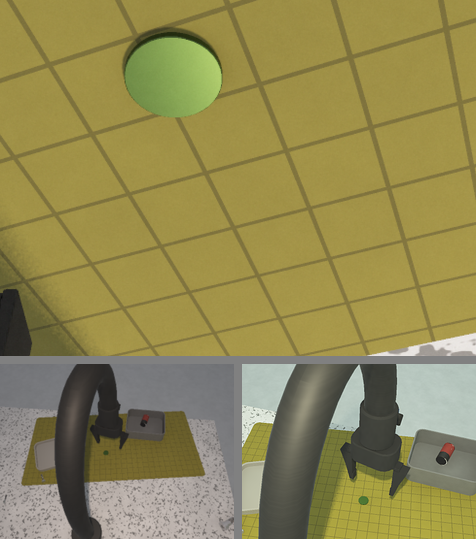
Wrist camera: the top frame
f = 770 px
How do the spot at pixel (174, 277) and the coin seen at (174, 75) compare, which is closer to the camera?
the coin seen at (174, 75)
Could you check if the spot at pixel (57, 286) is closer to the camera than 40 centimeters? Reply YES or NO.
YES
Give the range difference of the spot at pixel (262, 284) relative to the spot at pixel (38, 153). No need to be exact.
3 centimeters
Based on this photo, what's the distance between the coin seen at (174, 75) and the spot at pixel (262, 284)? No need to be exact.
7 centimeters
Please tell me the depth of the spot at pixel (117, 337) as seen from the camera. No need to be exact.
23 centimeters
What is the distance between the camera and the spot at pixel (437, 344)? No need to be exact.
24 centimeters
